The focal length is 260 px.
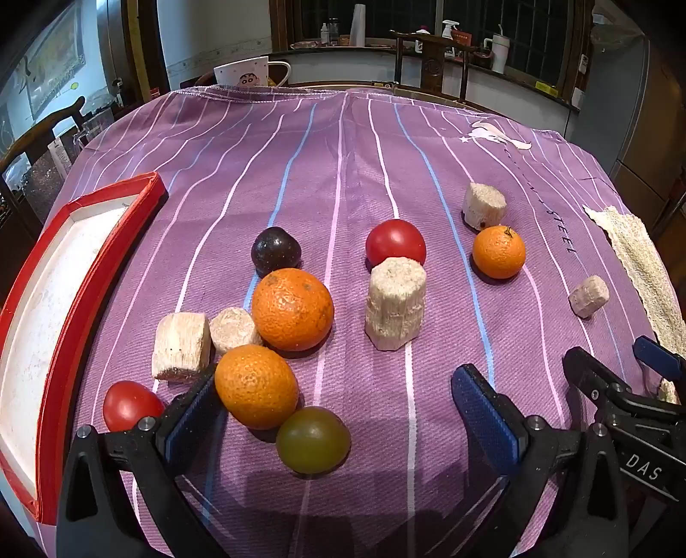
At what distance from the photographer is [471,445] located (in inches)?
3.49

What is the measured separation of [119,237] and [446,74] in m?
1.544

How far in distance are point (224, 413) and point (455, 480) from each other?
0.103 m

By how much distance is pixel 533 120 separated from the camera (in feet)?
3.344

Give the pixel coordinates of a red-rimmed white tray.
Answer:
[51,300]

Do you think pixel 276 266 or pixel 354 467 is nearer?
pixel 354 467

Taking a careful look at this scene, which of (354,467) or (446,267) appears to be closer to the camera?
(354,467)

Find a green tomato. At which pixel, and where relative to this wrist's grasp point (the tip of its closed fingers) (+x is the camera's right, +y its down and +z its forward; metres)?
[312, 439], offset (-0.009, 0.015, -0.053)

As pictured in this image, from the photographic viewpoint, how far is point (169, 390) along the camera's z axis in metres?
0.103

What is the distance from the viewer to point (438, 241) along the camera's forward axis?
161mm

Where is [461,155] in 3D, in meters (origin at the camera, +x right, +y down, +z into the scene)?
(0.130, -0.146, 0.241)

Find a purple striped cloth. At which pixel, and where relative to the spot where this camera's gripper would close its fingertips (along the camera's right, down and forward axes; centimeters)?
(343, 171), offset (0.1, -13.3, 7.5)

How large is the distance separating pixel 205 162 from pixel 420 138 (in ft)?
0.812

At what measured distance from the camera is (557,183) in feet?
0.768

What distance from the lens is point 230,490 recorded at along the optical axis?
0.078 metres

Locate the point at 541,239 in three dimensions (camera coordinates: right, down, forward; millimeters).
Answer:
(158, -40, 163)

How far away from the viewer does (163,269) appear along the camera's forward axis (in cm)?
14.6

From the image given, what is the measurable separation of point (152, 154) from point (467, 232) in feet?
1.219

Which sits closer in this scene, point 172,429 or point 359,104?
point 172,429

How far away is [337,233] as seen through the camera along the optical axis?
0.532 ft

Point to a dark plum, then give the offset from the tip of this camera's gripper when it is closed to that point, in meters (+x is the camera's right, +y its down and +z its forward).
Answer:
(275,251), offset (-0.034, -0.054, 0.003)
